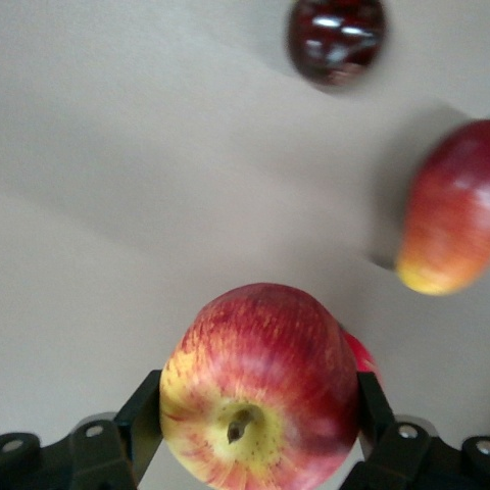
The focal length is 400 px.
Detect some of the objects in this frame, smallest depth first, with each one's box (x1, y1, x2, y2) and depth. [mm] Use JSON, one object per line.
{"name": "bright red fruit", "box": [160, 283, 359, 490], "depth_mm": 118}
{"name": "bright red fruit", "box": [288, 0, 386, 86], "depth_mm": 220}
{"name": "bright red fruit", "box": [343, 330, 382, 385], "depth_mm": 291}

